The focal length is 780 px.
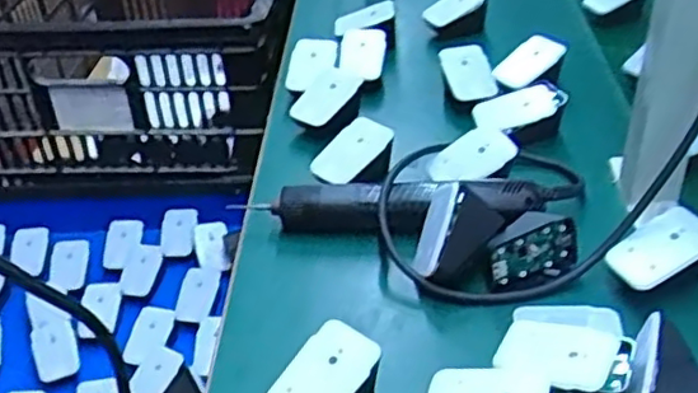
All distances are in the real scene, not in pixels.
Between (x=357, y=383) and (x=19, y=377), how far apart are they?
0.54 m

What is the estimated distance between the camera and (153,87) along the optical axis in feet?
3.14

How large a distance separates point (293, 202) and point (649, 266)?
0.848ft

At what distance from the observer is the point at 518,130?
25.84 inches

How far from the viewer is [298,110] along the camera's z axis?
0.72 m

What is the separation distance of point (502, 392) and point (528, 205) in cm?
17.5

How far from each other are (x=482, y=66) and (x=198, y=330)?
1.391 ft

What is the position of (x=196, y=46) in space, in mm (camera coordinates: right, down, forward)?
(-178, -175, 907)

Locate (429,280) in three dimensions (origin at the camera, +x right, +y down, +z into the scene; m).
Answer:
(0.055, 0.058, 0.537)

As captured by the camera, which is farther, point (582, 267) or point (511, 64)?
point (511, 64)

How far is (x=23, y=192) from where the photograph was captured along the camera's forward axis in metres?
1.06

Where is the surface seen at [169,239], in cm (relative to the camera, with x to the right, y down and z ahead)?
(-23.2, 5.6, 100.8)

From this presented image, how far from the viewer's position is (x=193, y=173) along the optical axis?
101.7 centimetres

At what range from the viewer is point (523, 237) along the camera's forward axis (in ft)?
1.75

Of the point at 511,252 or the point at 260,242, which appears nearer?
the point at 511,252

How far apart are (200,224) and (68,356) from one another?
227mm

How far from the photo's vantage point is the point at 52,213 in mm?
1056

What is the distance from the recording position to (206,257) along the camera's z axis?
97.3 centimetres

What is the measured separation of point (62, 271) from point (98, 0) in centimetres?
75.9

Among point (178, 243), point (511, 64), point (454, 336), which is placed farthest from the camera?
point (178, 243)

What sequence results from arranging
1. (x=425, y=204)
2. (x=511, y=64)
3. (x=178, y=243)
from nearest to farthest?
(x=425, y=204) < (x=511, y=64) < (x=178, y=243)

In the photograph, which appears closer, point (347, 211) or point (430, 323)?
point (430, 323)

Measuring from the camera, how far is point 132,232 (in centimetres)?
99.9
